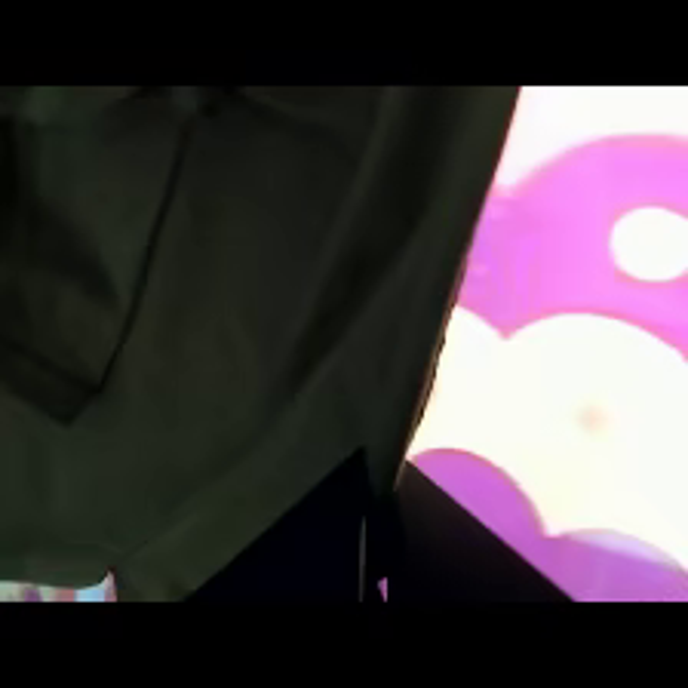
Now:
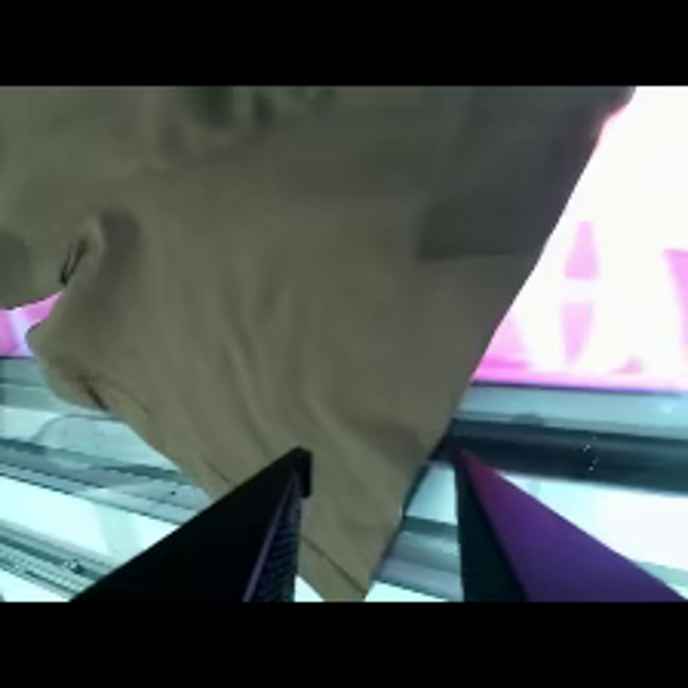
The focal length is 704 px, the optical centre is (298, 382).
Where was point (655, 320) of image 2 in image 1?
out of view
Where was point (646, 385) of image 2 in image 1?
out of view
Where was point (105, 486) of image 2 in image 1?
out of view
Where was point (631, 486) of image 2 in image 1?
out of view
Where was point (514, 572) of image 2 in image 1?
on the gripper
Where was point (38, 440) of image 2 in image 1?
out of view
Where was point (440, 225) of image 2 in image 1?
out of view
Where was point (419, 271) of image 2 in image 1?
out of view
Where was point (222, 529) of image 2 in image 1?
on the gripper
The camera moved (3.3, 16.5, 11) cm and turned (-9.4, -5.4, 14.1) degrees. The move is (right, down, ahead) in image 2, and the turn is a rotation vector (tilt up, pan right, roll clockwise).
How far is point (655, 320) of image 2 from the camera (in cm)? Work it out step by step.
Same point in image 1: out of view, so can't triangulate
Depth by eye ≈ 17.9 cm
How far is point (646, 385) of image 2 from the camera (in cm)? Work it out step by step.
Same point in image 1: out of view, so can't triangulate
Depth by eye ≈ 18.9 cm
